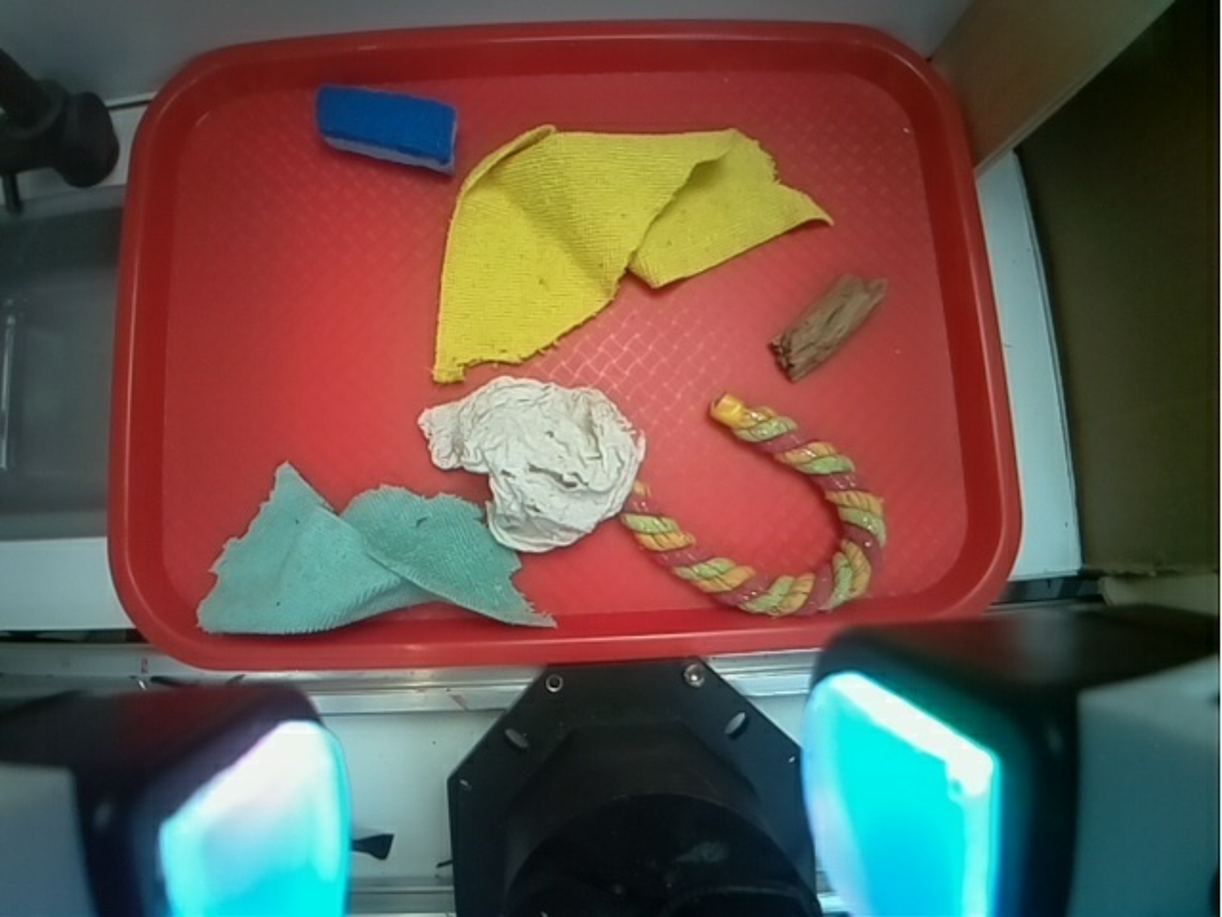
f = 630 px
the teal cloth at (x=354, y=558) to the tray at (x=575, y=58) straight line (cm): 26.4
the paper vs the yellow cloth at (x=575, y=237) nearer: paper
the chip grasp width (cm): 2.4
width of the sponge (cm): 3.3
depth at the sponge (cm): 29.3
